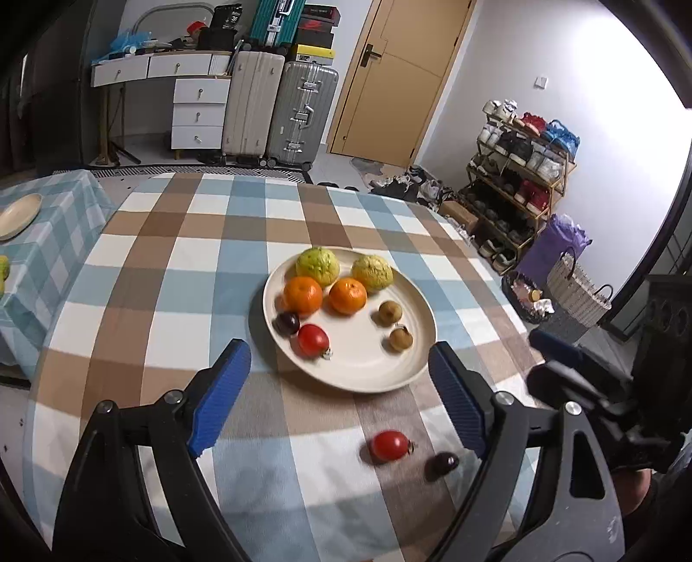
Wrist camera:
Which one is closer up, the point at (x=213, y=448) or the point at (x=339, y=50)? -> point at (x=213, y=448)
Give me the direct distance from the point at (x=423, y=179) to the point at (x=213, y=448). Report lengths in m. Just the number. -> 2.519
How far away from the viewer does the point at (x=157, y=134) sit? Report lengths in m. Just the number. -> 1.526
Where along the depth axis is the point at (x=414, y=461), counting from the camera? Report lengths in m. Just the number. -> 0.192
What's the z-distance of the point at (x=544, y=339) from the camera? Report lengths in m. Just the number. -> 0.170
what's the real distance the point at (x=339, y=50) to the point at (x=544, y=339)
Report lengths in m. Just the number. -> 2.334
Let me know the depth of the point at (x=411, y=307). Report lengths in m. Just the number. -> 0.333
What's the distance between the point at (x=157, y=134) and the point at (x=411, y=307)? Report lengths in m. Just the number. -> 2.236
